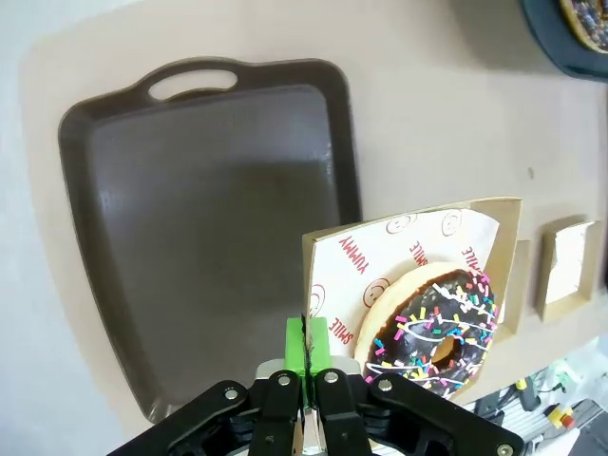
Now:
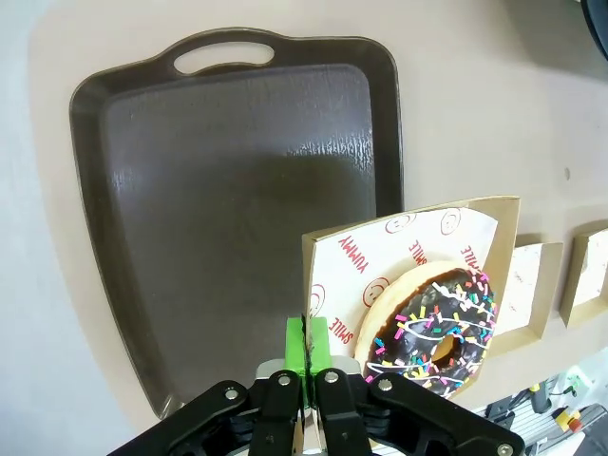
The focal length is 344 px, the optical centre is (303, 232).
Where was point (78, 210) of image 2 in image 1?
[68, 227]
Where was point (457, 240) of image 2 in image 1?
moved
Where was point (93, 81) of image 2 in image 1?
[78, 109]
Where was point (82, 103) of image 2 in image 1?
[68, 129]
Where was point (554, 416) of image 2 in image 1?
[546, 414]
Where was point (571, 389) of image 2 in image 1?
[560, 386]
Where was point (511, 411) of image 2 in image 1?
[500, 410]
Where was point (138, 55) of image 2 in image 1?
[117, 84]
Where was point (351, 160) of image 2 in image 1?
[315, 168]
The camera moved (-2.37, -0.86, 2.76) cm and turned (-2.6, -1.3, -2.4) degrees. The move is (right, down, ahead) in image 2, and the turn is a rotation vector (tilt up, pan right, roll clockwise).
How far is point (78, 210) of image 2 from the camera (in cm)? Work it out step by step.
In image 1: (68, 227)
Lens distortion: too large to triangulate
Depth by eye ≈ 29.1 cm
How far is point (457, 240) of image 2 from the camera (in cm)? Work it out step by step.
In image 1: it moved, so can't triangulate
Depth by eye ≈ 14.7 cm
